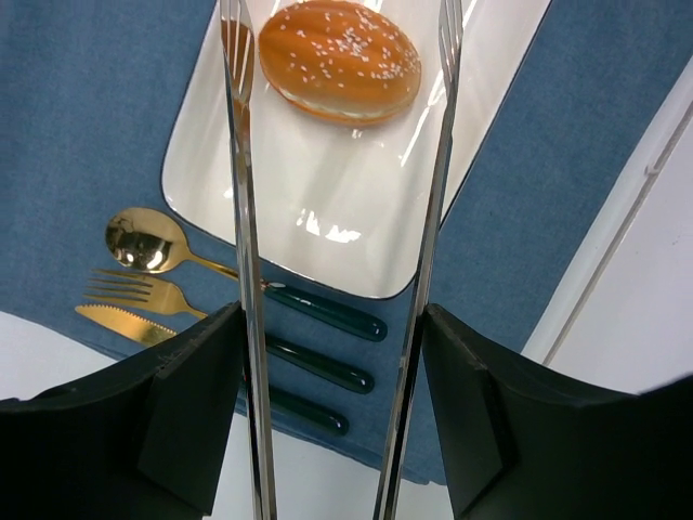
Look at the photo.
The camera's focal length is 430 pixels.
<question>To get my fingers lined up with the white plate at (324, 206), which way and how far do I move sideways? No need to be exact. Answer in a sentence.</question>
<answer>Relative to the jaws, the side-to-side position of the white plate at (324, 206) is 7 millimeters to the left.</answer>
<question>Determine how far the end effector tips are from the gold spoon at (141, 239). No need to be exact. Answer in a sentence.</question>
<answer>From the end effector fingertips to the gold spoon at (141, 239) it is 166 millimeters.</answer>
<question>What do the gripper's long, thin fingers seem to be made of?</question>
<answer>They seem to be made of shiny metal.</answer>
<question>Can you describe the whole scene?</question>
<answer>A white plate holding a sesame-topped bun sits on a blue cloth over a white surface. A gold spoon, fork and knife with dark green handles lie next to the plate. Two long forked gripper fingers with black mounts extend over the scene.</answer>
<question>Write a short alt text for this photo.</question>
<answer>A gripper reaches over a sesame bun on a white plate, with gold cutlery lying beside it on a blue cloth.</answer>
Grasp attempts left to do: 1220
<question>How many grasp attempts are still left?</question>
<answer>1220 grasp attempts</answer>
<question>Give the along-axis distance from the fingertip plane to the white plate at (324, 206). No need to be exact. Answer in a sentence.</question>
<answer>The forward distance from the fingertips along the gripper's axis to the white plate at (324, 206) is 93 millimeters.</answer>
